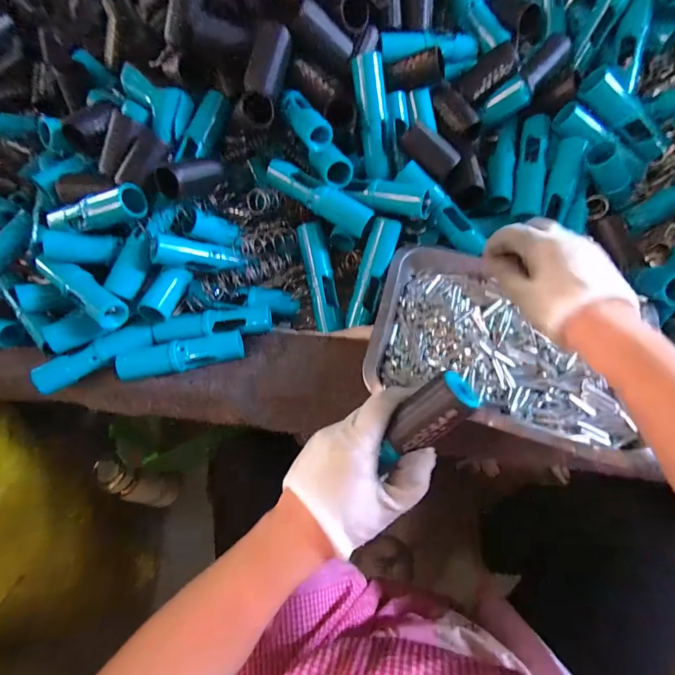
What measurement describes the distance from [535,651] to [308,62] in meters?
0.658

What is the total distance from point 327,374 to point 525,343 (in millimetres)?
195

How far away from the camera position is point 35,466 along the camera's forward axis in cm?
57.7

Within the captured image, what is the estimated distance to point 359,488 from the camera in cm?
24.8

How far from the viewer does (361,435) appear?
255mm

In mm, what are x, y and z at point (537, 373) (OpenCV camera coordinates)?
(185, 33, 355)

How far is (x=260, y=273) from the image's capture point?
0.417m

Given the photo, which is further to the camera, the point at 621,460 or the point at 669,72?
the point at 669,72

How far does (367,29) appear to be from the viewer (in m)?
0.396

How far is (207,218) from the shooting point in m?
0.395

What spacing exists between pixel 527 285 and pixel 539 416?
0.383 ft

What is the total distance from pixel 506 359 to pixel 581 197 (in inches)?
8.22

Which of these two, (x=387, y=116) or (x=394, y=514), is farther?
(x=387, y=116)

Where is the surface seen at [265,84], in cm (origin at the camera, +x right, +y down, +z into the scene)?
(-7.1, -24.9, 37.8)

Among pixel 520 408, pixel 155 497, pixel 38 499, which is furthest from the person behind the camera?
pixel 155 497

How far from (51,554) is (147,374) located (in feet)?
1.592

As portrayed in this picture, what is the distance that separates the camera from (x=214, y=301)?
402mm

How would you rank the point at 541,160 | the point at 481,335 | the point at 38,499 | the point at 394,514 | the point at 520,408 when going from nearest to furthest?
the point at 394,514 → the point at 520,408 → the point at 481,335 → the point at 541,160 → the point at 38,499

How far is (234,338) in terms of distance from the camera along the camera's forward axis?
0.393 m

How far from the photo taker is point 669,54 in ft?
1.434

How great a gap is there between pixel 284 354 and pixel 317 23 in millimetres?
325

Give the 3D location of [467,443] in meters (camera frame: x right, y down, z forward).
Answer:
(0.295, 0.240, 0.872)

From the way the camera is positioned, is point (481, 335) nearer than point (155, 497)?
Yes
